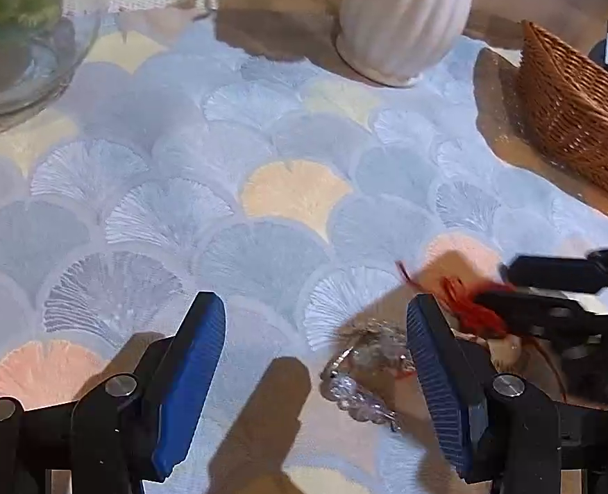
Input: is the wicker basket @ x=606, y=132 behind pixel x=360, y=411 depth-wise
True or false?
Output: true
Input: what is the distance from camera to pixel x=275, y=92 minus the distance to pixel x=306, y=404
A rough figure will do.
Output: Pixel x=275, y=92 is 102 mm farther back.
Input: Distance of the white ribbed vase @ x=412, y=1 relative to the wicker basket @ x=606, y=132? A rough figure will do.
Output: Roughly 170 mm in a straight line.
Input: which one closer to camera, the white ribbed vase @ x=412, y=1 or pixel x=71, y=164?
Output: The closer one is pixel x=71, y=164.
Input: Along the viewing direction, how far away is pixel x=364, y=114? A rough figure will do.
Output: 267 mm from the camera.
